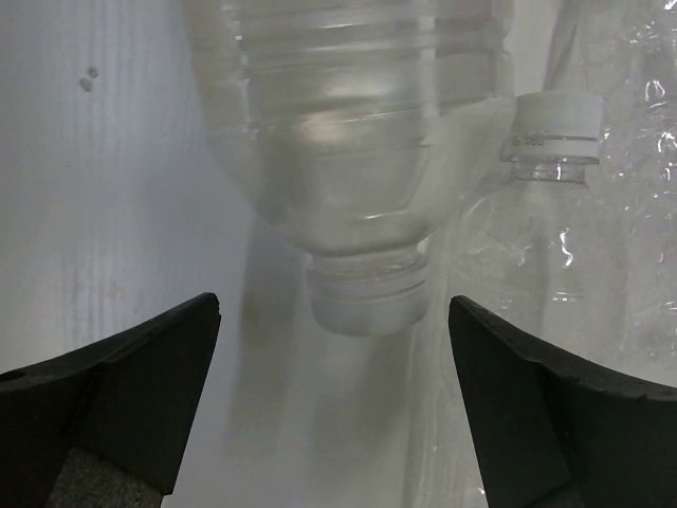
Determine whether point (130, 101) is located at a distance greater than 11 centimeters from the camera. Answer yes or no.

yes

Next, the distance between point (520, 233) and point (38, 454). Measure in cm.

18 centimeters

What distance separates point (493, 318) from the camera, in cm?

12 centimeters

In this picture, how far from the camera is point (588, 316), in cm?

20 centimeters

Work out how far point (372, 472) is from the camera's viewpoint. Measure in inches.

8 inches

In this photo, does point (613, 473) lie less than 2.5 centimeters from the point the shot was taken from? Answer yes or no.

no

